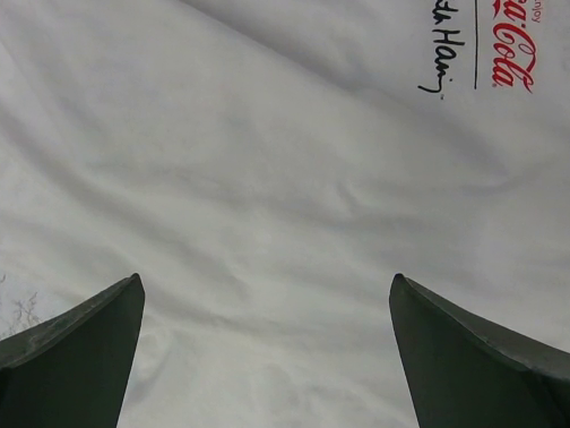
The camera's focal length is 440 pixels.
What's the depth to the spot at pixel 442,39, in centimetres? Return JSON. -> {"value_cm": 23.4}
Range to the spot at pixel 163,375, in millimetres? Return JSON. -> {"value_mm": 313}
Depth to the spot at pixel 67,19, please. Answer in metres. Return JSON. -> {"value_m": 0.305}
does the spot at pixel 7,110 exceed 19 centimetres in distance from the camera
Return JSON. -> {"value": true}
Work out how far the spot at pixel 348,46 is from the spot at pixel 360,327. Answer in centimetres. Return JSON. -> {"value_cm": 16.2}
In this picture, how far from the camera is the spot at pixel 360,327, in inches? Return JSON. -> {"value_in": 10.4}
